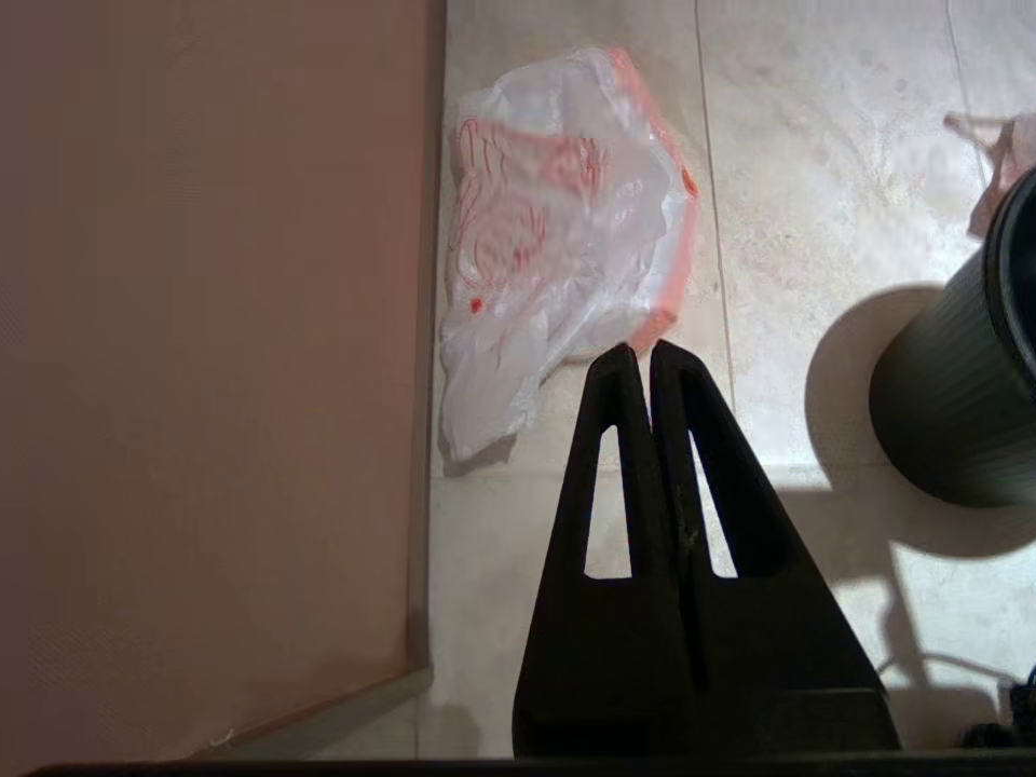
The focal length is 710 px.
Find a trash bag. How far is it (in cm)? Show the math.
Location: (573, 222)
Edges: (448, 249), (689, 262)
Size in pixels = √((689 - 448)² + (262 - 249)²) = 241 px
Physical size ≈ 23.8 cm
Depth = focal length · physical size / size in pixels = 710 · 23.8 / 241 = 70.1 cm
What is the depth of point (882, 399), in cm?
67.2
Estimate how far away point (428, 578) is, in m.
0.649
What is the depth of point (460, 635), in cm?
63.8
